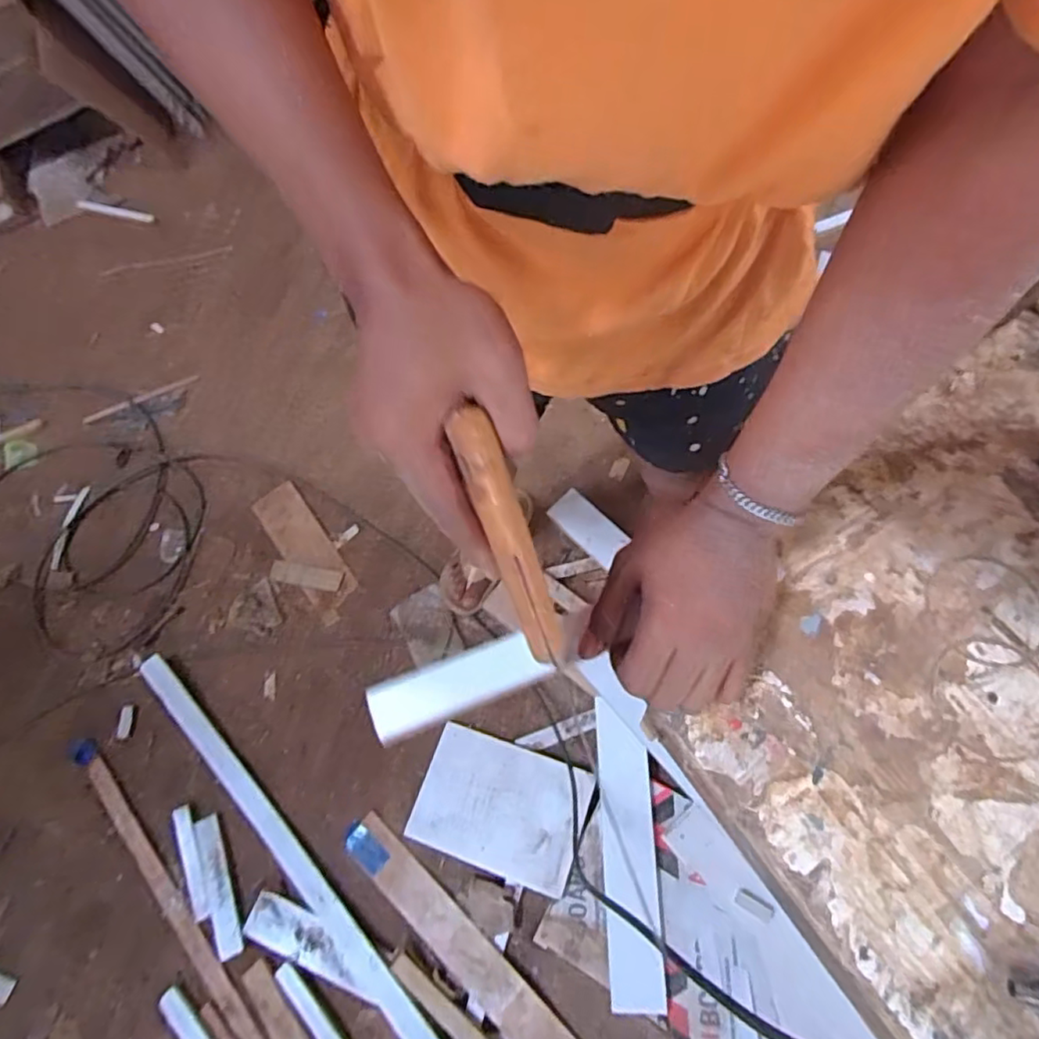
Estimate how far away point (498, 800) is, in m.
1.08
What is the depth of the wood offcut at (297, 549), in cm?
135.8
